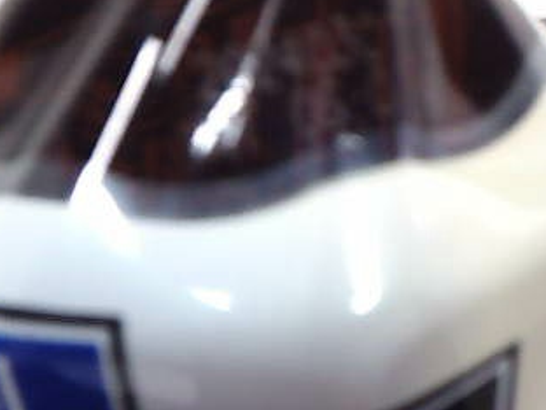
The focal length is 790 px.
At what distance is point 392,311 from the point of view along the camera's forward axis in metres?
0.047

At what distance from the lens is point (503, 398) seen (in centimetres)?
5.3

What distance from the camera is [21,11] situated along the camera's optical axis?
5.9 cm

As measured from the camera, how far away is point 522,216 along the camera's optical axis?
2.04 inches

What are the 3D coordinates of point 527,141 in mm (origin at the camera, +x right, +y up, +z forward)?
(18, 5, 57)

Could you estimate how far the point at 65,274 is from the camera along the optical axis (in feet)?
0.163

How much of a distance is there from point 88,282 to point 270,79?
0.68 inches

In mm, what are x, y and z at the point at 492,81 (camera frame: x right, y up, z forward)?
(16, 9, 57)

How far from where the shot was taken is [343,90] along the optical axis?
0.052 meters

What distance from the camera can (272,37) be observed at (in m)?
0.052

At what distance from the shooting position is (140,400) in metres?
0.050

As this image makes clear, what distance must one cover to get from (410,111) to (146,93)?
0.057 feet

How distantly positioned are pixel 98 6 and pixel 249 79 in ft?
0.040

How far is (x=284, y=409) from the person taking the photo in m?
0.049

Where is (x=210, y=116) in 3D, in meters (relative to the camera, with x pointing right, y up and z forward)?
(-0.004, 0.006, 0.050)

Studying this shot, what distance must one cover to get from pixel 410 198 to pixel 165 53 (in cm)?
1.8
